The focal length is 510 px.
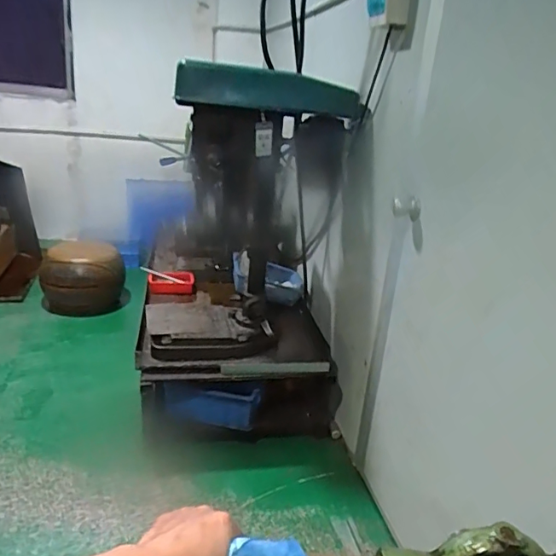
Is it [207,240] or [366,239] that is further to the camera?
[207,240]

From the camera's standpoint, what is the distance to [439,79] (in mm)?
1369

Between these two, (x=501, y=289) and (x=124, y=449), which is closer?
(x=501, y=289)

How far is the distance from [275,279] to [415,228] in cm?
110.9

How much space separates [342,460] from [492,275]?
2.771 feet

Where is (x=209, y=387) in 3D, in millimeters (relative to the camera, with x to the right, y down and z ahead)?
(-248, 397, 1842)

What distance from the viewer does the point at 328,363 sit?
74.25 inches

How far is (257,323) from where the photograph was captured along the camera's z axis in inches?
75.71

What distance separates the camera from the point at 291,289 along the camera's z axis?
231.4cm

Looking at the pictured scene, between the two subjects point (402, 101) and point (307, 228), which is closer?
point (402, 101)

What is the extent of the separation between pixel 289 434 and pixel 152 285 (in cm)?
94.0

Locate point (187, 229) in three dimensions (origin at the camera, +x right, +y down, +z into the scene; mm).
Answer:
(-439, -233, 2459)

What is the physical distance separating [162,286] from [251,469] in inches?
37.03

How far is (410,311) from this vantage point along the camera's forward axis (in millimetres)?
1576

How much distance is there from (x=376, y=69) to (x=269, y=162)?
56.8 centimetres

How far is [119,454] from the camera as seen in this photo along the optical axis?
6.595 feet

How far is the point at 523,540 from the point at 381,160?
1.333m

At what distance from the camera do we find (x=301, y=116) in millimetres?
1747

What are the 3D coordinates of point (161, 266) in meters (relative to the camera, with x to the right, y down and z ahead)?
(-0.638, -0.063, 2.789)

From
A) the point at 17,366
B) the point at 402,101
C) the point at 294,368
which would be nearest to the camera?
the point at 402,101

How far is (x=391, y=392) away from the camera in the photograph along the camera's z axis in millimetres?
1725

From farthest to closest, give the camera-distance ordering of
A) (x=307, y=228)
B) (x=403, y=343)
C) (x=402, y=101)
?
1. (x=307, y=228)
2. (x=403, y=343)
3. (x=402, y=101)

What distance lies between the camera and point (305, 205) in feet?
6.753
